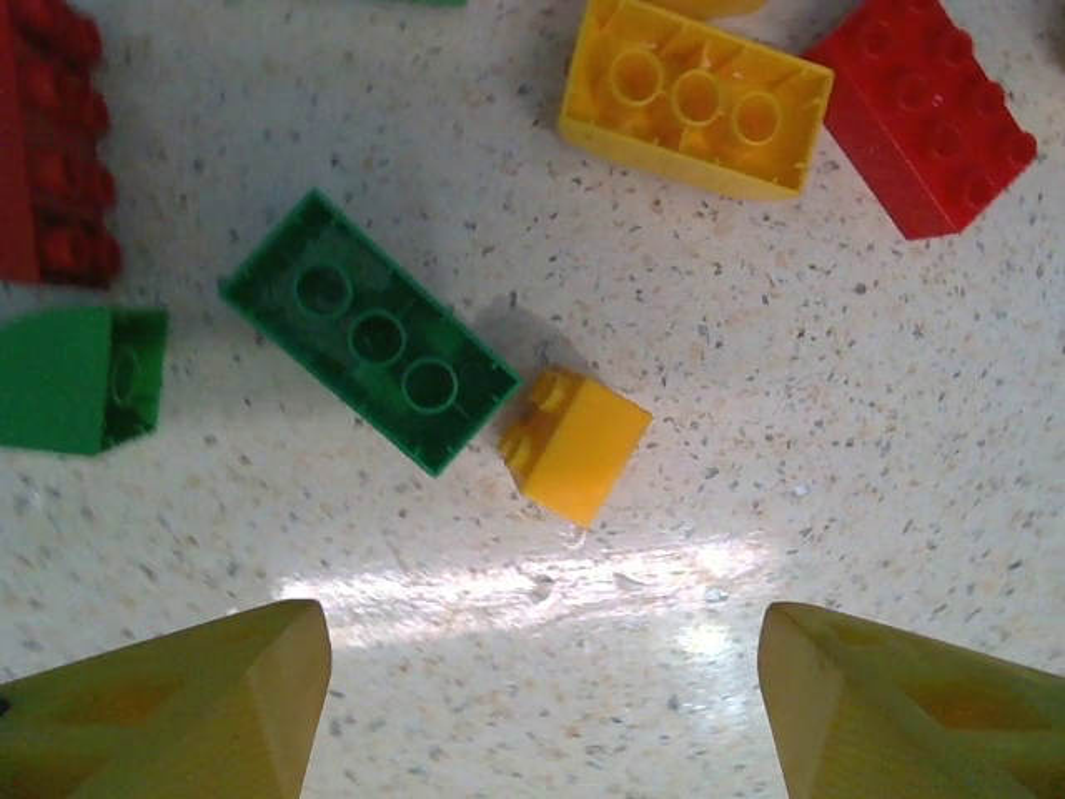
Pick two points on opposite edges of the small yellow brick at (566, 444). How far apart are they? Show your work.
Actual size ≈ 3.1 cm
Endpoints: (533, 502), (601, 384)
Apparent size = √((601 − 533)² + (502 − 384)²) = 136 px
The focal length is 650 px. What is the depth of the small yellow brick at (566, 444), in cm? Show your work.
Distance = focal length × actual size ÷ apparent size = 650 × 3.1 ÷ 136 = 14.8 cm
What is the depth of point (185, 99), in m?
0.154
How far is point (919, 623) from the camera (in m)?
0.207
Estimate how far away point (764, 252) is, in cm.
18.4
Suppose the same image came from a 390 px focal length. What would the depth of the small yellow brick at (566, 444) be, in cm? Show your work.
Distance = focal length × actual size ÷ apparent size = 390 × 3.1 ÷ 136 = 8.9 cm
